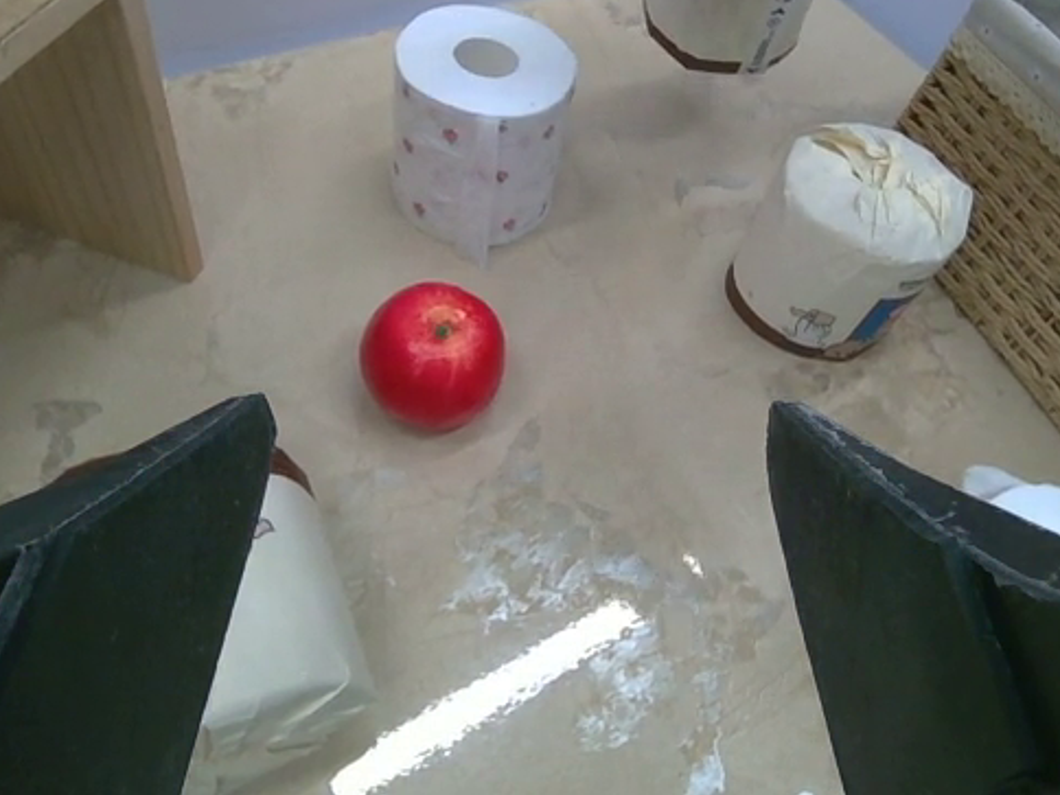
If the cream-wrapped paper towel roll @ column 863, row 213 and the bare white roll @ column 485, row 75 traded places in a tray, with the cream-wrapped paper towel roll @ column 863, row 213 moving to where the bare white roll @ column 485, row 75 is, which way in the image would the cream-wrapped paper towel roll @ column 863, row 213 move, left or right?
left
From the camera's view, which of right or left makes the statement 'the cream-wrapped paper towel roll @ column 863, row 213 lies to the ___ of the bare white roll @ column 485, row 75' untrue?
left
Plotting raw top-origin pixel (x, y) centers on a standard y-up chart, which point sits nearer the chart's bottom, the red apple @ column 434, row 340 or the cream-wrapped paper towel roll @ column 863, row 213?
the cream-wrapped paper towel roll
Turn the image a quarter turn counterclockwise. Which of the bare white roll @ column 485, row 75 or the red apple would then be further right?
the red apple
